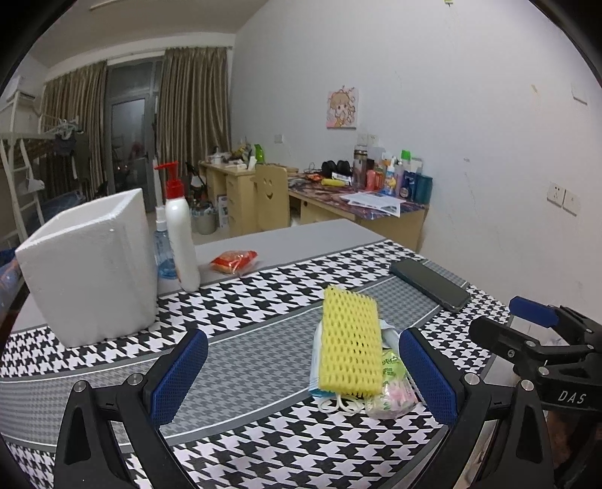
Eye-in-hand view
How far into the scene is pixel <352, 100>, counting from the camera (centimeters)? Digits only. 123.6
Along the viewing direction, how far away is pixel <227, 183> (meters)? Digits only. 1.953
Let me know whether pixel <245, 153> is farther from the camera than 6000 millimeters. nope
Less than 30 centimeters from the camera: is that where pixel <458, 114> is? nope
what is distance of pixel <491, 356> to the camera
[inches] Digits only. 9.0
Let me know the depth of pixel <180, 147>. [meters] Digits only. 2.879
